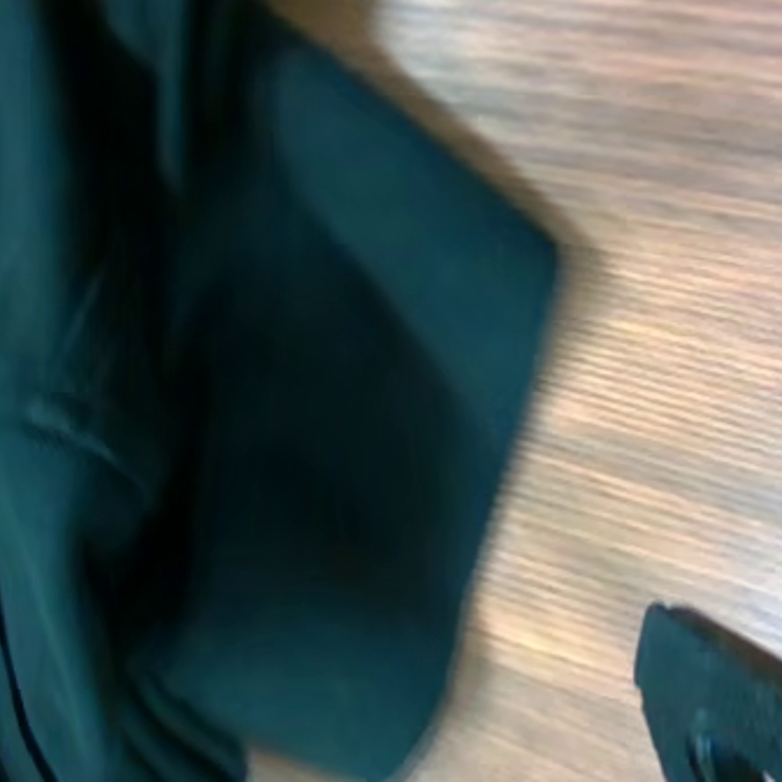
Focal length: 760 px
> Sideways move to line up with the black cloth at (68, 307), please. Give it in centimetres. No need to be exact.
left 5cm
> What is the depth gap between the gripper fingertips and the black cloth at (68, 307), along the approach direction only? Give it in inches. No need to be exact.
3in
